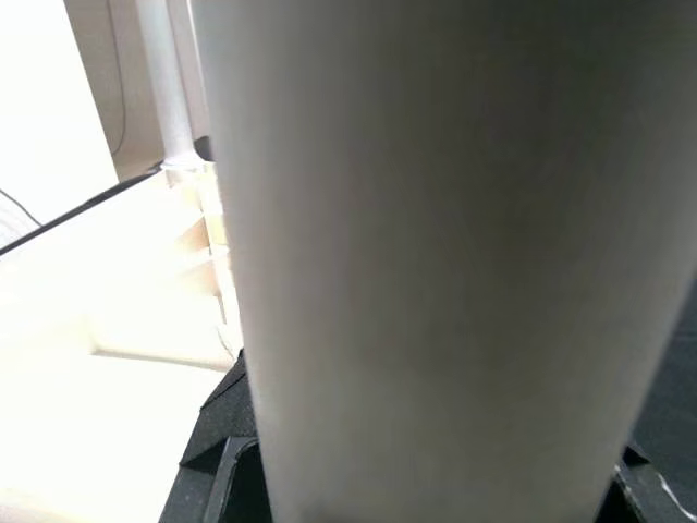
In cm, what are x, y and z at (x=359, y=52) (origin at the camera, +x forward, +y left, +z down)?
(4.1, -0.1, -1.9)

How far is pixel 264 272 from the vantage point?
0.053m

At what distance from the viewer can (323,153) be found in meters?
0.044

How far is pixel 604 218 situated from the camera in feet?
0.142

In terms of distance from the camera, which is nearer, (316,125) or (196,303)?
(316,125)

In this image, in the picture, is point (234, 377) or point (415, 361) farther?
point (234, 377)

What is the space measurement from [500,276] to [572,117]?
1.6 centimetres

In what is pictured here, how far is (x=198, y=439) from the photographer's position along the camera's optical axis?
0.220 ft

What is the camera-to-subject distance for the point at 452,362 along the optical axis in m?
0.049

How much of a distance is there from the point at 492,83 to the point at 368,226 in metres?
0.017

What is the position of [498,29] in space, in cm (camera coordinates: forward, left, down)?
(3.9, -1.3, -2.0)

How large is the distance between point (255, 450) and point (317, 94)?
0.164ft

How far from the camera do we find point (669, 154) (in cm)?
4.3

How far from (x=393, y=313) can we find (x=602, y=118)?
27 mm

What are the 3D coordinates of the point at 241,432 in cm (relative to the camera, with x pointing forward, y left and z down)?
(6.6, 1.6, 2.6)

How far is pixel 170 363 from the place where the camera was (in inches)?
11.06

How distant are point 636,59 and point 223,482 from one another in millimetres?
67

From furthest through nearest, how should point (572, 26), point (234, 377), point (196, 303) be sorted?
point (196, 303) > point (234, 377) > point (572, 26)

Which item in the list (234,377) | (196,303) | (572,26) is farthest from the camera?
(196,303)

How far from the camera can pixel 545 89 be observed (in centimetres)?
4.0

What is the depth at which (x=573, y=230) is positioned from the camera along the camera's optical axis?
4.3cm
